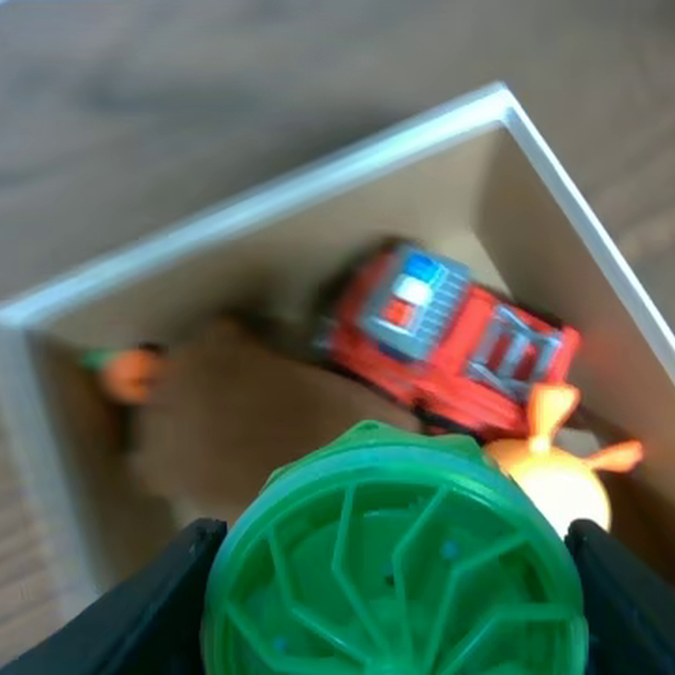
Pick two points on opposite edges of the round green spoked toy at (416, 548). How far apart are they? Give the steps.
Actual size: about 4.5 cm
Edge pixels: (222, 548), (565, 548)
Size in the image = 565 - 222 = 343 px
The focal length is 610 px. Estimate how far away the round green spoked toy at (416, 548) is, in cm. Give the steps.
Depth = focal length * actual size / size in the image = 610 * 4.5 / 343 = 8.0 cm
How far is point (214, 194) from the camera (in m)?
0.32
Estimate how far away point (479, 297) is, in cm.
22.0
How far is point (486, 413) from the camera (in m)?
0.22
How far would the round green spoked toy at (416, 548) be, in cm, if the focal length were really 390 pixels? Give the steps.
Depth = focal length * actual size / size in the image = 390 * 4.5 / 343 = 5.1 cm
